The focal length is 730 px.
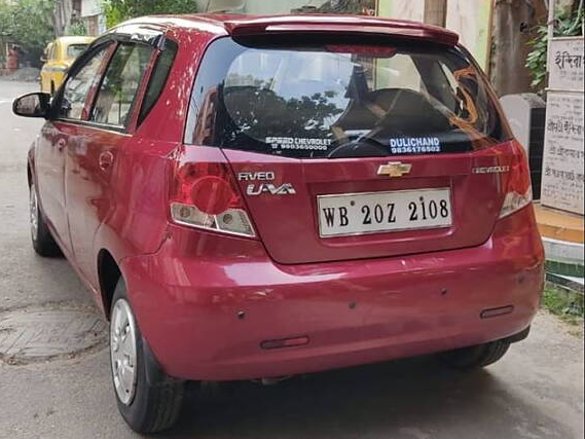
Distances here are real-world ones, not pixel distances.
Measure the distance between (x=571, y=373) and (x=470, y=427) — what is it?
900mm

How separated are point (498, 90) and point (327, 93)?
4.76 meters

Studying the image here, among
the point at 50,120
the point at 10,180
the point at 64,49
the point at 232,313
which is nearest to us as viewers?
the point at 232,313

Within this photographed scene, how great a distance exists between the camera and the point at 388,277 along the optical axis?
277 centimetres

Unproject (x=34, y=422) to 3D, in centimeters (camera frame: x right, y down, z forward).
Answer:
(-116, 91, 324)

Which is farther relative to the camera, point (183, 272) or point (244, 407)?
point (244, 407)

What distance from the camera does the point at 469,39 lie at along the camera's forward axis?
6872 millimetres

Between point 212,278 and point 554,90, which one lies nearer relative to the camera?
point 212,278

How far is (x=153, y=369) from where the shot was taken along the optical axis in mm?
2871

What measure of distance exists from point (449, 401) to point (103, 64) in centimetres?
254

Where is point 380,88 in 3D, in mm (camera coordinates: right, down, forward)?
(381, -563, 3144)

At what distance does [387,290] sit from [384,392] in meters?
0.94

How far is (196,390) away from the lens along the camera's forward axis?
10.2ft

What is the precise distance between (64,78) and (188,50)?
2.14 m

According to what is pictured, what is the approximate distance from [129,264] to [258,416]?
93cm

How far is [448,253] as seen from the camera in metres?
2.93

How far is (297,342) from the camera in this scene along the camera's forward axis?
2683 mm

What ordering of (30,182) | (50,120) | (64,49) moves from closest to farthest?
(50,120) → (30,182) → (64,49)

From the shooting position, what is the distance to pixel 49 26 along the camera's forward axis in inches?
1441

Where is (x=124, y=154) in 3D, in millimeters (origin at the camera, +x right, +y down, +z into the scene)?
(-726, -281, 3144)

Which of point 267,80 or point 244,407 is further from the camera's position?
point 244,407

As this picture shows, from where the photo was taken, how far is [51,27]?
36.7m

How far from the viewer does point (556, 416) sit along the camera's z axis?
334cm
